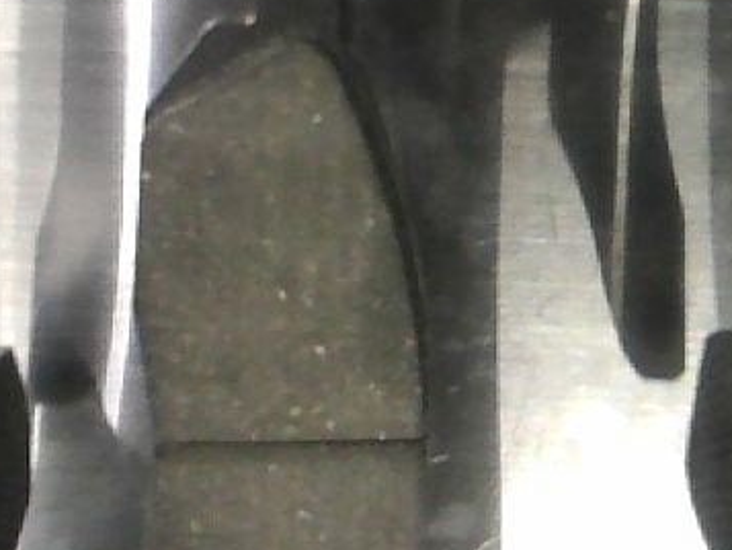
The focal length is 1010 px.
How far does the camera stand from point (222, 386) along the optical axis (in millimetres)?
124

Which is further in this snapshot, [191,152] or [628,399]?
[628,399]

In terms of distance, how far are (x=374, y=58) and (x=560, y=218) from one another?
0.03 meters

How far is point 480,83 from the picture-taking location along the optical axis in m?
0.13

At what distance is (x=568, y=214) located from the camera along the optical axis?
0.13 meters

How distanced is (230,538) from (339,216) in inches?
1.64

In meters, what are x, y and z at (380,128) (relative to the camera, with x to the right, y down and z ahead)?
(0.002, -0.018, 0.125)

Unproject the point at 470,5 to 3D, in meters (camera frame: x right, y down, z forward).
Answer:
(0.013, -0.034, 0.123)

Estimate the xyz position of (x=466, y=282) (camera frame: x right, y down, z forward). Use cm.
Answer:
(1.3, 0.1, 13.3)

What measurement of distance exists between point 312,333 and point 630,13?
0.184 ft

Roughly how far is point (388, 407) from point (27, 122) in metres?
0.06

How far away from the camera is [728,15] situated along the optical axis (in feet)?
0.41

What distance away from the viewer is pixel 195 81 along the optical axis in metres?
0.12

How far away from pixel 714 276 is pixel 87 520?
91 millimetres

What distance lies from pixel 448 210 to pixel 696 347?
38 millimetres

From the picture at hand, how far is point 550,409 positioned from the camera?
140 mm

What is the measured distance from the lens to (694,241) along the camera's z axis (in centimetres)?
13.3

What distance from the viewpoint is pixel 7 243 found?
0.14 meters

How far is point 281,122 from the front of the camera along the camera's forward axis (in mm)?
118
